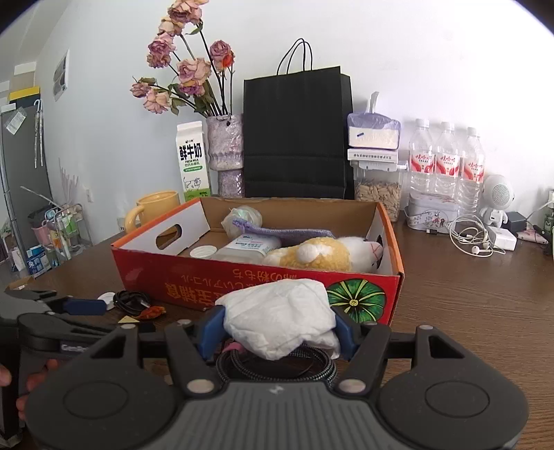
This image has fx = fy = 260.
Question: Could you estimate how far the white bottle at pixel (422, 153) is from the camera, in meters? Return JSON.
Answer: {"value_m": 0.465}

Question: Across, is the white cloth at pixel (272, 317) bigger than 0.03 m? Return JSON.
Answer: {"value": true}

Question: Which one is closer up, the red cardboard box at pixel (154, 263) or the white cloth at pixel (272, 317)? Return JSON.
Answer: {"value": "white cloth"}

